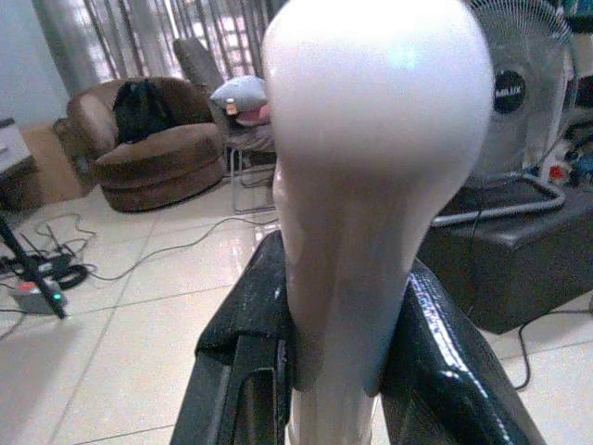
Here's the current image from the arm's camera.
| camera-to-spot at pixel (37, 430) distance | 37.0 in. |
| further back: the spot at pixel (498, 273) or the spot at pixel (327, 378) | The spot at pixel (498, 273). |
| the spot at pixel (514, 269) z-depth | 34.9 in. |
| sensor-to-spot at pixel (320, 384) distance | 2.8 in. |
